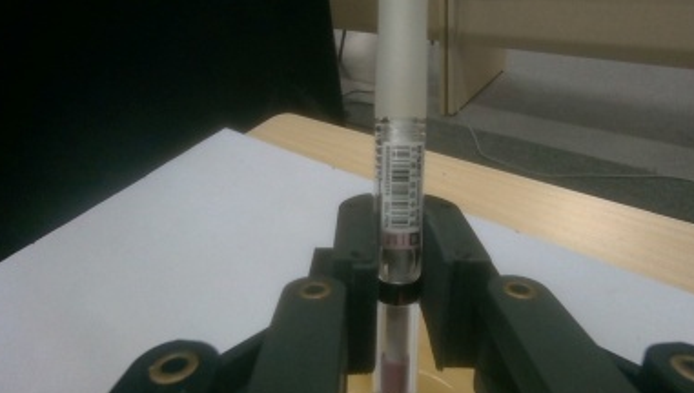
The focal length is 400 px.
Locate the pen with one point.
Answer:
[399,164]

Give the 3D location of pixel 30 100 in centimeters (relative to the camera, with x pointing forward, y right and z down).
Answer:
(67.9, -53.1, -16.0)

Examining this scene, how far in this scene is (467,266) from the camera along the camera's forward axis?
2.86 inches

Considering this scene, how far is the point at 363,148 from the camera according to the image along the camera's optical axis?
483 millimetres

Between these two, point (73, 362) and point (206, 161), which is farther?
point (206, 161)

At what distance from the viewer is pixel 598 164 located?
54.46 inches

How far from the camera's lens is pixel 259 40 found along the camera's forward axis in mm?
1025

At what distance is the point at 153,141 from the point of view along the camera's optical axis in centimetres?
85.6

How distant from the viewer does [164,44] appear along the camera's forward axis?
831 mm

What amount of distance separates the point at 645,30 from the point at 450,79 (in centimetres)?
66.4

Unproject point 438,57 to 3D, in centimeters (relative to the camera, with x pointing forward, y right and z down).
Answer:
(160.2, 37.1, -56.7)

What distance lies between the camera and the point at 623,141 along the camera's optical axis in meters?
1.460

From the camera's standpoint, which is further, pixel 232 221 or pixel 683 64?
pixel 683 64

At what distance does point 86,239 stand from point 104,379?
17.2cm

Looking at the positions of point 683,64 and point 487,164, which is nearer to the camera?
point 683,64

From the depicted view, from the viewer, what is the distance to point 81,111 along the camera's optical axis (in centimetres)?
74.0

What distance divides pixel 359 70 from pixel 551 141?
3.574 ft

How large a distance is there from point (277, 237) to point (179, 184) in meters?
0.160
